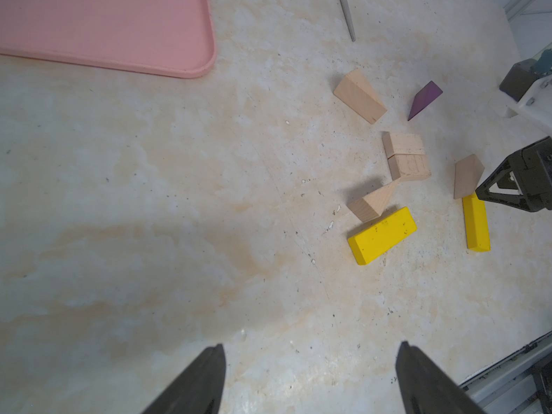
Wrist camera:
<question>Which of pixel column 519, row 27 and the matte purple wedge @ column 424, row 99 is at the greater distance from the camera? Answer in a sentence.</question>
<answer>Between pixel column 519, row 27 and the matte purple wedge @ column 424, row 99, the more distant from the lens is pixel column 519, row 27.</answer>
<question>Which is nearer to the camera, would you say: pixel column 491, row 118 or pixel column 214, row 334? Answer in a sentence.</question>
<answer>Between pixel column 491, row 118 and pixel column 214, row 334, the one that comes first in depth is pixel column 214, row 334.</answer>
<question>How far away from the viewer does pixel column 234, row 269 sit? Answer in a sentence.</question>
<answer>Pixel column 234, row 269 is at a depth of 20.1 cm.</answer>
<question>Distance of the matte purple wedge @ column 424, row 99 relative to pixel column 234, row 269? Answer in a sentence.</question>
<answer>In the real scene, pixel column 234, row 269 and the matte purple wedge @ column 424, row 99 are separated by 32.7 cm, point to point.</answer>
